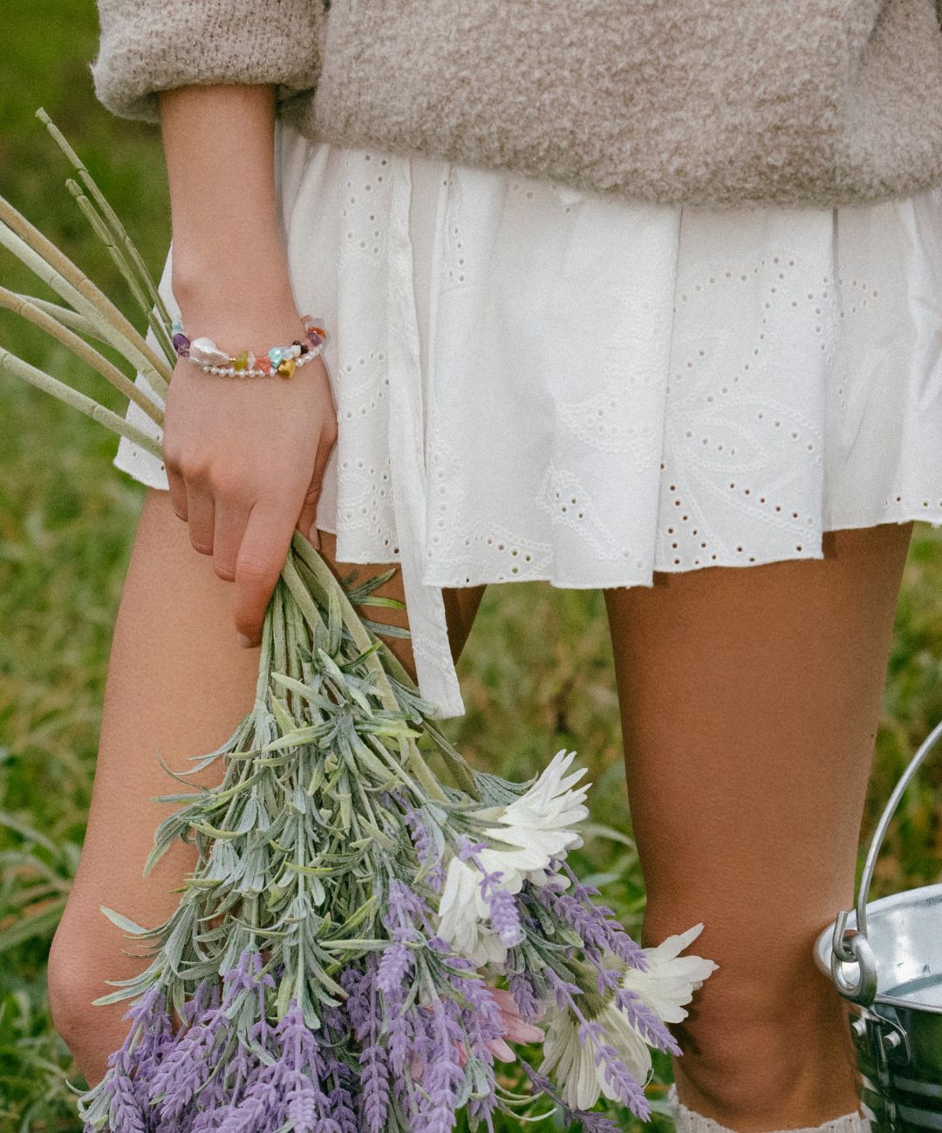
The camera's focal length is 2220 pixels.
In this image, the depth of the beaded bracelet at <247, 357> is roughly 100.9 centimeters.
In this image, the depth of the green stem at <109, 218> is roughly 110.1 centimeters.
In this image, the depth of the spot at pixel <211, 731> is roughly 111.1 centimeters.
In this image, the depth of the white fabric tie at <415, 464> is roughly 103.5 centimeters.
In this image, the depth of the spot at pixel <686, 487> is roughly 102.4 centimeters.
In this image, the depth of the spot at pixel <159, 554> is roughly 113.3 centimeters.
